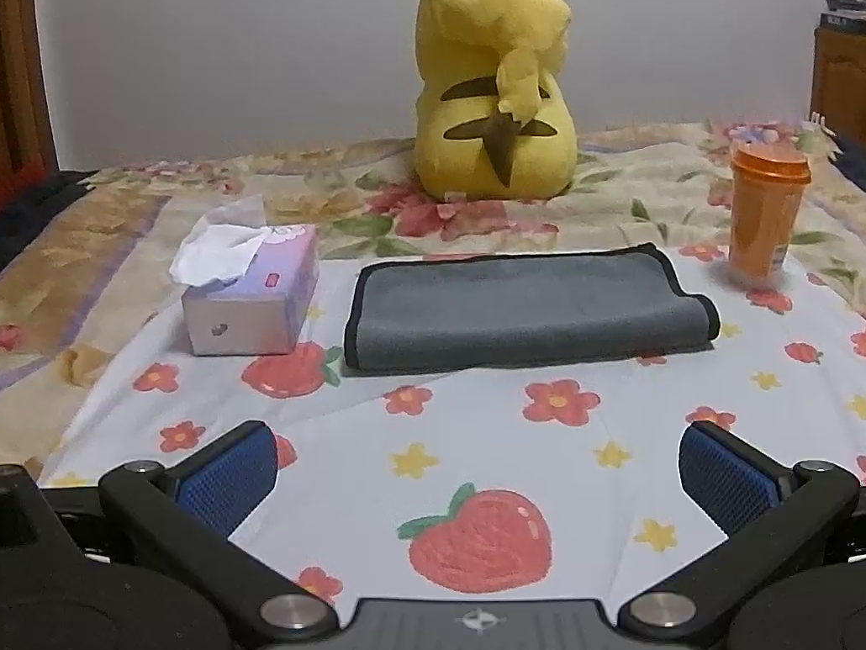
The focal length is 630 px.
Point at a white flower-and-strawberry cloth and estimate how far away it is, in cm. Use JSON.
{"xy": [562, 457], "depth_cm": 38.8}
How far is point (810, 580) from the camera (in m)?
0.060
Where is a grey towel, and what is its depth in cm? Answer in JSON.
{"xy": [520, 310], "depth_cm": 53.2}
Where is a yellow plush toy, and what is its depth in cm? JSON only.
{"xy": [499, 71], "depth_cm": 79.6}
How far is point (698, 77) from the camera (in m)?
1.890
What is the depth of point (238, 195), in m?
0.923
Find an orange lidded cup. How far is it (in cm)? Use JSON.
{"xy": [768, 218], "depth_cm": 56.3}
